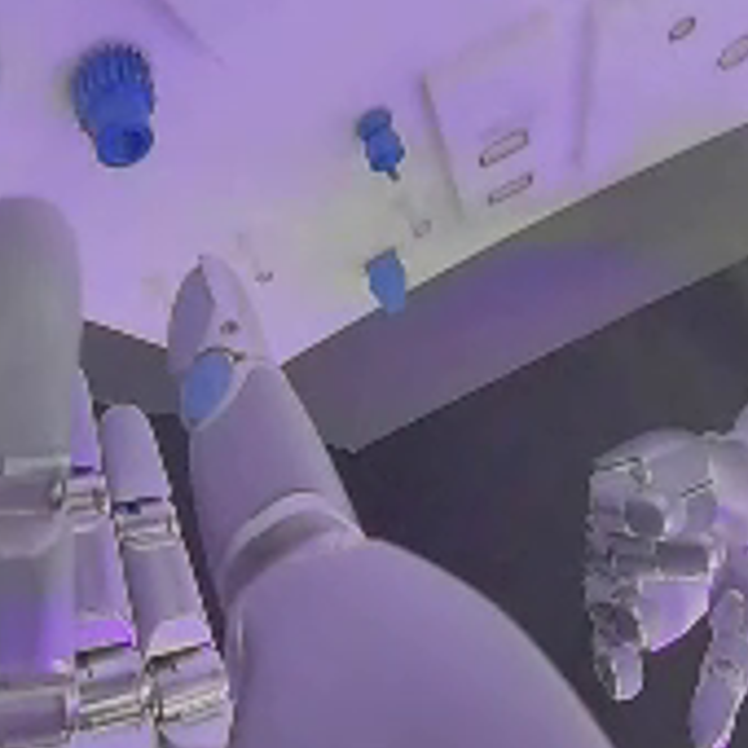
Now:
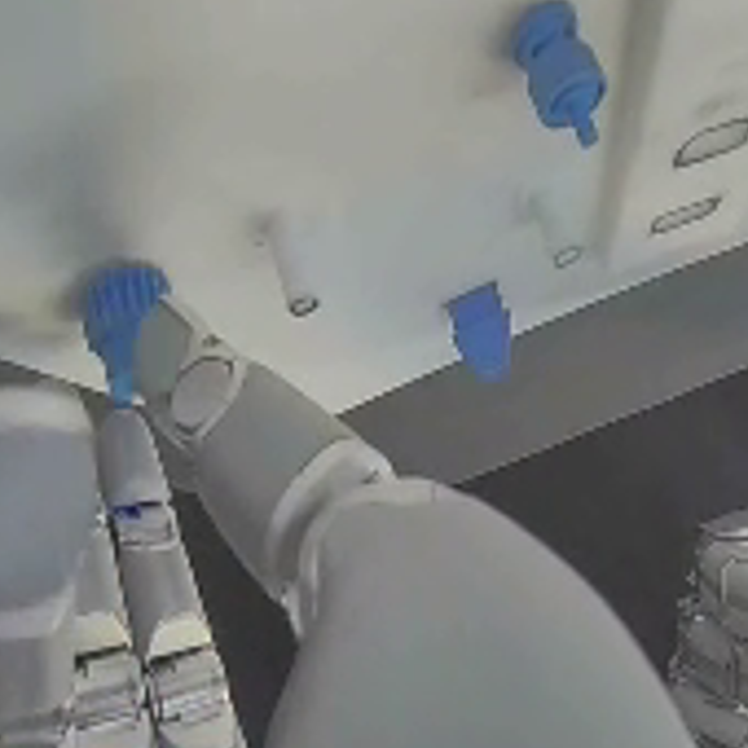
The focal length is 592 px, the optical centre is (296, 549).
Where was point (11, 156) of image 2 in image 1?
[114, 216]
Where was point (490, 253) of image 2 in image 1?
[383, 229]
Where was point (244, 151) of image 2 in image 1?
[226, 201]
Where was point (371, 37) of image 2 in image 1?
[283, 144]
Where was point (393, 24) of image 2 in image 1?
[293, 136]
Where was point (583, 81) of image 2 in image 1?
[390, 147]
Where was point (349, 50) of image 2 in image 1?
[273, 151]
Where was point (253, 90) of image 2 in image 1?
[228, 175]
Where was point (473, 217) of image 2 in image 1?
[363, 213]
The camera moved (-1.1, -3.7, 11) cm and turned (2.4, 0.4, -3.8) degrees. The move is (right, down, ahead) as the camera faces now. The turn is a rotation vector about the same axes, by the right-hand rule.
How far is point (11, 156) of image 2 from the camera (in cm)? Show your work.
Same point in image 1: (114, 216)
Lens distortion: too large to triangulate
Estimated depth ≈ 8.5 cm
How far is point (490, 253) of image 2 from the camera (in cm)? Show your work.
Same point in image 1: (383, 229)
Lens distortion: too large to triangulate
Estimated depth ≈ 16.9 cm
